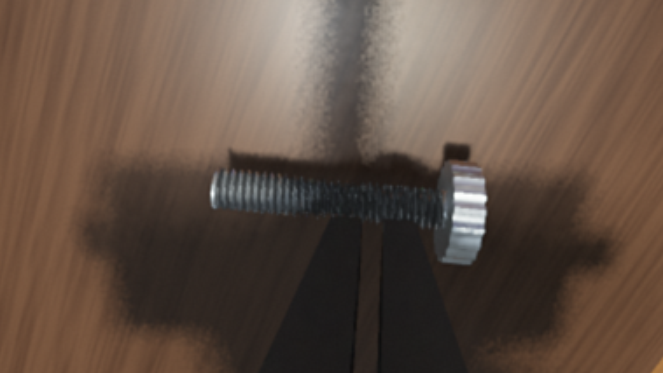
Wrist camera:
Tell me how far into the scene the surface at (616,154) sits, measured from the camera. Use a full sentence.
The camera is separated from the surface at (616,154) by 0.126 m.
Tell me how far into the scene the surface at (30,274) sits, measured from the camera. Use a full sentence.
The camera is separated from the surface at (30,274) by 0.151 m.
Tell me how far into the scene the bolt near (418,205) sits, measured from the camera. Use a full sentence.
The camera is separated from the bolt near (418,205) by 0.118 m.
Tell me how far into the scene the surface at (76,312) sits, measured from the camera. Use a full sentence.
The camera is separated from the surface at (76,312) by 0.155 m.
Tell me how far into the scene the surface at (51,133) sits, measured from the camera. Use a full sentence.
The camera is separated from the surface at (51,133) by 0.133 m.
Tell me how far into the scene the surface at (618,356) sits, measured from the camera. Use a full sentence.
The camera is separated from the surface at (618,356) by 0.151 m.
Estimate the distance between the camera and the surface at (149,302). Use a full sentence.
In camera coordinates, the surface at (149,302) has a depth of 0.152 m.
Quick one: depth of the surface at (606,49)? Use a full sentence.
Along the camera's viewing axis, the surface at (606,49) is 0.115 m out.
